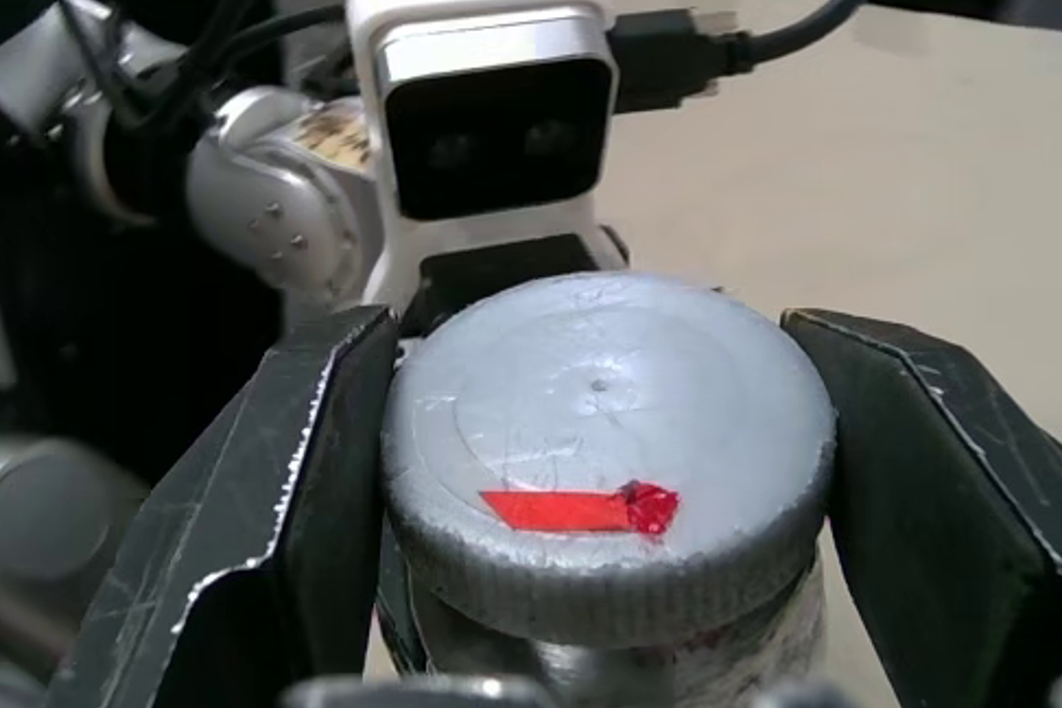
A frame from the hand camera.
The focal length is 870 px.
Query: Give your best guess for how wide the round grey lid is. Say it as you would aloud.
Result: Four centimetres.
Query: What's the camera depth reading for the round grey lid? Say it as you would aloud.
Result: Nine centimetres.
